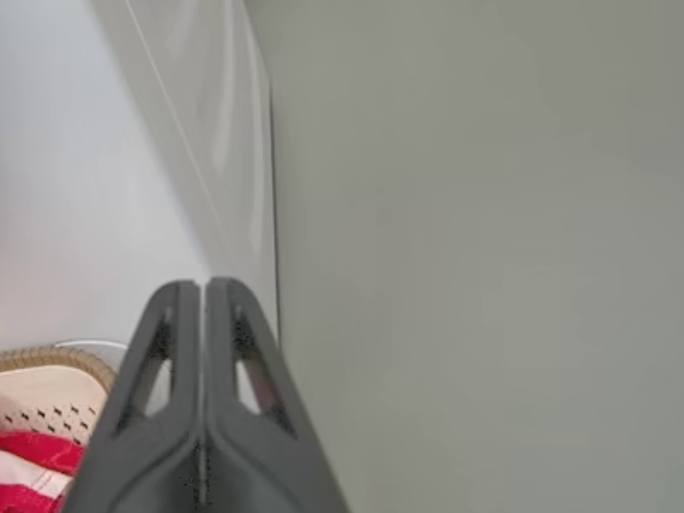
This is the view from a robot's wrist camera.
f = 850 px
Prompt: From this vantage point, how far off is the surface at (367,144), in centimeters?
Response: 80.8 cm

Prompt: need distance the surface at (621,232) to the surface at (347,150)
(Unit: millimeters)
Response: 255 mm

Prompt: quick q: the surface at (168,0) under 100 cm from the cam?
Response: Yes

